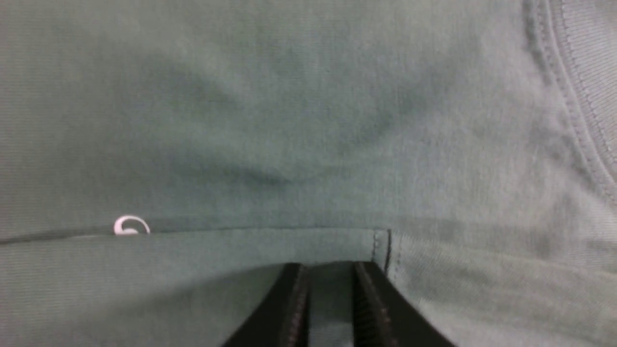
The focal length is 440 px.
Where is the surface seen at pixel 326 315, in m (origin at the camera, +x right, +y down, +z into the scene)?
(0.003, 0.038, 0.123)

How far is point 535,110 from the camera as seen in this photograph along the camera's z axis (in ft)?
0.395

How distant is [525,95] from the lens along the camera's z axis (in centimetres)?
11.9

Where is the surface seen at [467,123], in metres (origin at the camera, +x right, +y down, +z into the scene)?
(0.041, -0.016, 0.120)

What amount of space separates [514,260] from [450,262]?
0.061 ft

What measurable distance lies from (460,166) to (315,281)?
2.03 inches

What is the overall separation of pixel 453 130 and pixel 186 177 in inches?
2.89

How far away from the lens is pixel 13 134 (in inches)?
4.39

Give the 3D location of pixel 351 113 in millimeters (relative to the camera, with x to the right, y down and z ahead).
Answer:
(9, -18, 118)

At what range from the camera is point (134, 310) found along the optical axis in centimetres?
11.9

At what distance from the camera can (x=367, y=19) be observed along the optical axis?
115 mm

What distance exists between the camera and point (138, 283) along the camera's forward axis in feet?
0.389

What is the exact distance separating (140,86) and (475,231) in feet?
0.324

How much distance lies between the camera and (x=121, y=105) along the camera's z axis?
113mm

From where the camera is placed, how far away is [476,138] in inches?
4.76

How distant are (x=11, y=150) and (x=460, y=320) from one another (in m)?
0.130

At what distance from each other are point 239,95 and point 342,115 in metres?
0.028

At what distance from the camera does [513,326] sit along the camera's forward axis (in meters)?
0.129
